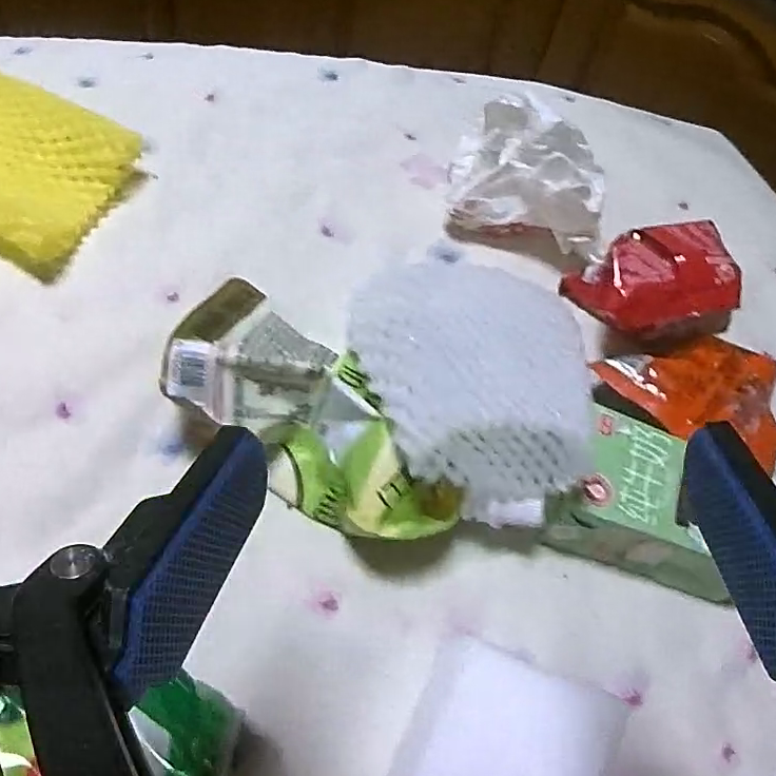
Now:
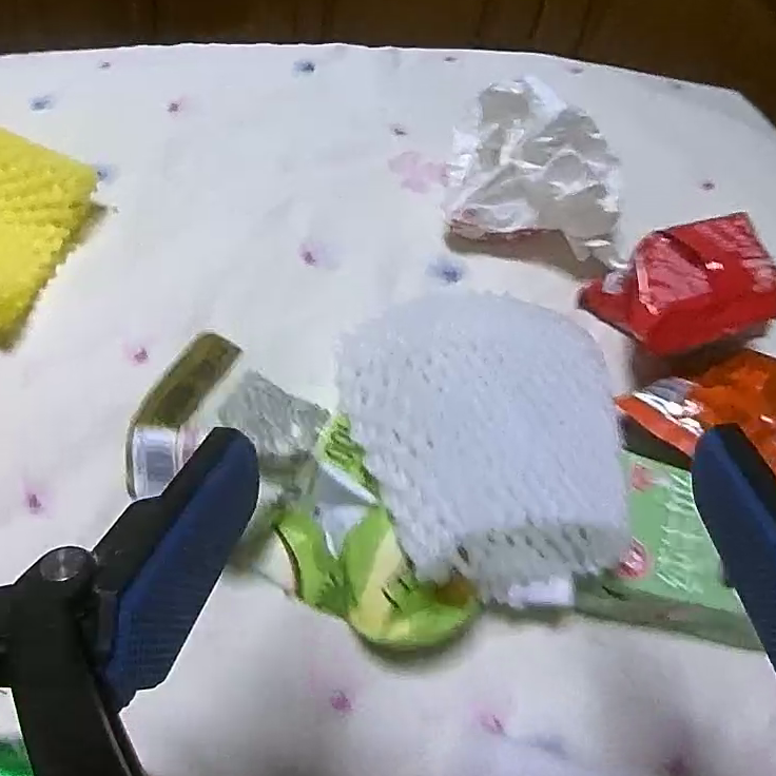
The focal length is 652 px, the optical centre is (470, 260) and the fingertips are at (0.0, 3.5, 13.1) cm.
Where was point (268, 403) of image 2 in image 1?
[286, 340]
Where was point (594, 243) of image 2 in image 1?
[576, 238]
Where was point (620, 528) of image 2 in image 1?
[587, 464]
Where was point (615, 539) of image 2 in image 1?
[583, 471]
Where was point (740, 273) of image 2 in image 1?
[704, 267]
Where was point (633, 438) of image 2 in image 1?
[601, 393]
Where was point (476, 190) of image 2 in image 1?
[476, 184]
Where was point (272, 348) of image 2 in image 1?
[291, 300]
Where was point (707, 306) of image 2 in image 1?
[673, 291]
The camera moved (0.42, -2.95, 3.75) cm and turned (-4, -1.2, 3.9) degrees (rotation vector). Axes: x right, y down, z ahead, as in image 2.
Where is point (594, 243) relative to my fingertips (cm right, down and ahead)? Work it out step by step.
In image 1: (576, 238)
Lens distortion: small
Without the rotation = (576, 238) rotated by (4, 1.2, -3.9) degrees = (587, 184)
Shift in y = 184 - 243 = -59 px
Pixels from centre = 184 - 260 = -76 px
Depth = (focal length × move down - pixels from centre × move ahead) / shift = (652 × (-2.95) - (-76) × 3.75) / (-59) = (-1923.4 - (-285)) / (-59) = -1638.4 / (-59) = 27.8 cm
Right of the camera = (x - centre x) × depth / focal length = (594 - 470) × 27.8 / 652 = 5.3 cm
Down from the camera = (y - centre y) × depth / focal length = (243 - 260) × 27.8 / 652 = -0.7 cm
From the fingertips = (right, down, depth) - fingertips = (5.3, -0.7, 27.8) - (0.0, 3.5, 13.1) = (5.3, -4.2, 14.7) cm
Would closing now pinch that exact spot? no
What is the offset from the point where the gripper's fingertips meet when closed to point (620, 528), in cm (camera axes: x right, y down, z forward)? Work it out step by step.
In image 1: (587, 464)
Lens distortion: too large to triangulate
Estimated depth ≈ 15.6 cm
Right of the camera ≈ 3.9 cm
Down from the camera ≈ 7.0 cm
From the fingertips = (right, down, depth) - fingertips = (3.9, 7.0, 15.6) - (0.0, 3.5, 13.1) = (3.9, 3.5, 2.5) cm
Would closing now pinch that exact spot? no
